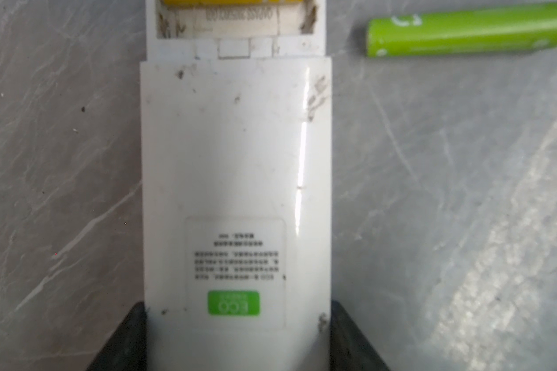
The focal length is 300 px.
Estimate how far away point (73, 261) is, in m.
0.138
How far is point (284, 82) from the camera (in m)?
0.081
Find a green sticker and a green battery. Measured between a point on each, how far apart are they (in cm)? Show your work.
Green sticker: at (226, 303), depth ≈ 8.5 cm
Green battery: at (523, 27), depth ≈ 7.1 cm
Offset in the image plane ≈ 10.0 cm
Depth offset = 8.5 − 7.1 = 1.4 cm
Straight-line distance = √(offset in the image plane² + depth offset²) = √(10.0² + 1.4²) = 10.1 cm
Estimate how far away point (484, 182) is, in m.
0.082
